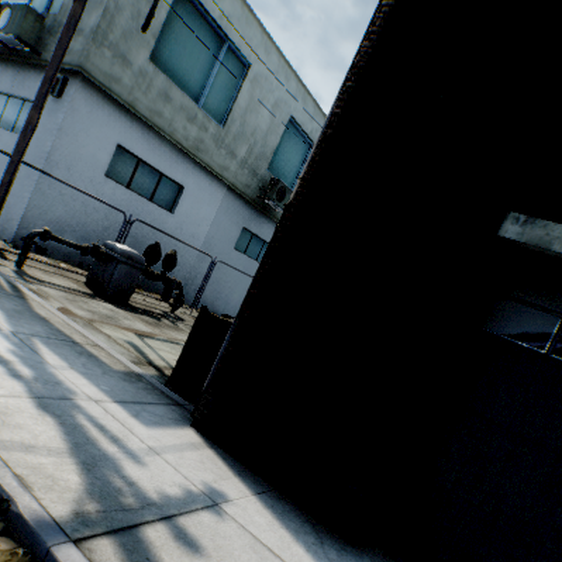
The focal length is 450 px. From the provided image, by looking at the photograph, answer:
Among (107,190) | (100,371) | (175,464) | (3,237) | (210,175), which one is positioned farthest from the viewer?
(210,175)

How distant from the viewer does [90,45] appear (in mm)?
12554

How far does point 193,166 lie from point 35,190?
17.8 feet

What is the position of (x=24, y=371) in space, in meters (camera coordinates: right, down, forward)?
(-2.63, 0.95, 4.59)

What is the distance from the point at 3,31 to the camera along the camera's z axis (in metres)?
13.5

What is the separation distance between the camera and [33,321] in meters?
6.49

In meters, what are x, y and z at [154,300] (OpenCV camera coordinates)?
(-4.23, 0.75, 15.15)

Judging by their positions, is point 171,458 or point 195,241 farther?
point 195,241

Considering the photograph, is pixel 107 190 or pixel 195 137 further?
pixel 195 137

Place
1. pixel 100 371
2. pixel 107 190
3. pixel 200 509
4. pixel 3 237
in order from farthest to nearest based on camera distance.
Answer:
pixel 107 190
pixel 3 237
pixel 100 371
pixel 200 509

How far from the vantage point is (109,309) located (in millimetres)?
10061

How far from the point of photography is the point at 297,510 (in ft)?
13.4

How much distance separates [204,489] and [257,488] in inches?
26.5

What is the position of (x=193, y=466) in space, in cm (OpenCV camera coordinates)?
(-82, 176, 406)

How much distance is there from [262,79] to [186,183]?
480 centimetres

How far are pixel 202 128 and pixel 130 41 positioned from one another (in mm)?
3382

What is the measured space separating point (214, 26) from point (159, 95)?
3047mm

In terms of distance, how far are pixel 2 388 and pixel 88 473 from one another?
1.41m

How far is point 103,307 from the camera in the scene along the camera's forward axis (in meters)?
9.93

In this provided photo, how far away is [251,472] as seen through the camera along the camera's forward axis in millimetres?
4502

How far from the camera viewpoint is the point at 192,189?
16686 mm

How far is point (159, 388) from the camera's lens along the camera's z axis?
600 centimetres

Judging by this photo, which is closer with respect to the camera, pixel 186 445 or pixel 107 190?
pixel 186 445
